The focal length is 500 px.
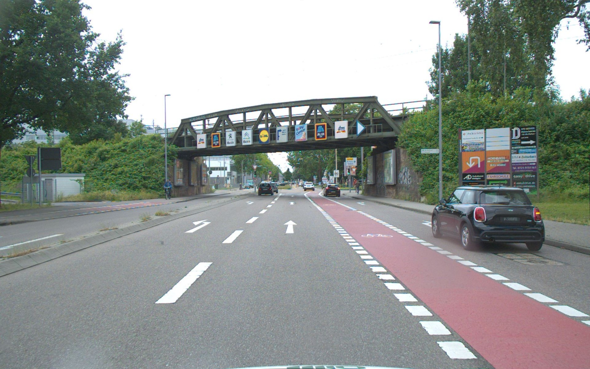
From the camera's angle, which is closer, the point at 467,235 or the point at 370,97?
the point at 467,235

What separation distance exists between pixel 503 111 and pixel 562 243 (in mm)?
25124

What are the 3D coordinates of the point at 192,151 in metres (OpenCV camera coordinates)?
(-12.34, -3.30, 56.94)

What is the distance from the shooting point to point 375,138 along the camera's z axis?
143 feet

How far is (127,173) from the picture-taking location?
169 ft

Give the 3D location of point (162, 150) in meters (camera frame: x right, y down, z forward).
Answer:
(-15.55, -3.35, 56.22)

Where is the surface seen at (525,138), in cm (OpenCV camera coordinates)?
(1168, -214, 2574)

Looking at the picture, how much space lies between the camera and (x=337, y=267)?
8.92 metres

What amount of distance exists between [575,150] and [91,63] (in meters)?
30.1

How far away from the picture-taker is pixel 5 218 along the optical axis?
24.2 metres

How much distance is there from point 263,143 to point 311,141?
554 cm

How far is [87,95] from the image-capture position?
28840 mm

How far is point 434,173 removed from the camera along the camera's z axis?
3332 cm

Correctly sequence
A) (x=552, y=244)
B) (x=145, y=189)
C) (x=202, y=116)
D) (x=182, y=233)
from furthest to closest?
(x=202, y=116) > (x=145, y=189) > (x=182, y=233) > (x=552, y=244)

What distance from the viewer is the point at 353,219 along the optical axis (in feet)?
65.1

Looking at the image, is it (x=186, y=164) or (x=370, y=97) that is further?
(x=186, y=164)

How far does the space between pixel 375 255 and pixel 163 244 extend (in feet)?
16.9

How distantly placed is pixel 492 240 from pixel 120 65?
2741cm

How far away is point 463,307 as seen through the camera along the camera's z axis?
6.10 m

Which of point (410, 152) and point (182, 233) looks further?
point (410, 152)

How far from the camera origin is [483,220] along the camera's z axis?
1039 cm

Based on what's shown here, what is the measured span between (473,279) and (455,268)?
38.7 inches

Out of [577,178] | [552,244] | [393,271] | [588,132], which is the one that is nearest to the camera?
[393,271]
